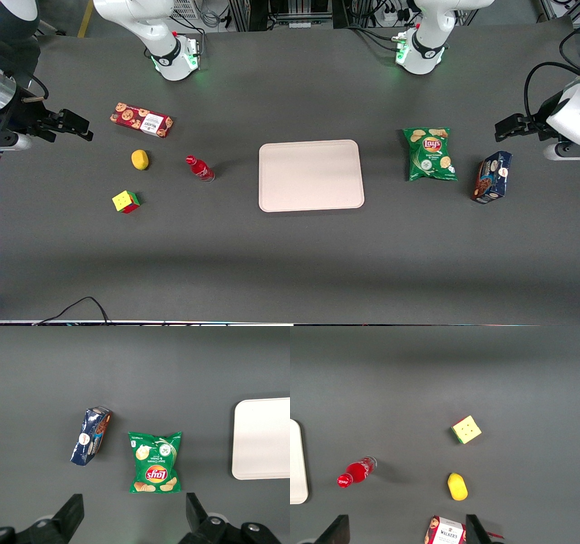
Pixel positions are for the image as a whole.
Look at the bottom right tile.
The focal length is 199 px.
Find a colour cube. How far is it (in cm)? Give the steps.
Position in the image: (466, 429)
Opposite edges: (457, 436), (476, 424)
Size in the image = sqrt((476 - 457)^2 + (436 - 424)^2) = 22 px
Real size ≈ 6.0 cm
Distance from the camera = focal length * real size / size in the image = 199 * 6.0 / 22 = 54.3 cm
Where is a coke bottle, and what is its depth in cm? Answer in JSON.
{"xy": [357, 472], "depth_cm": 47.2}
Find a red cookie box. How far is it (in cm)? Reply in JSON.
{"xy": [448, 534], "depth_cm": 58.7}
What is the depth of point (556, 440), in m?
0.58
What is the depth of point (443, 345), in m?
0.56
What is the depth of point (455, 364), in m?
0.56
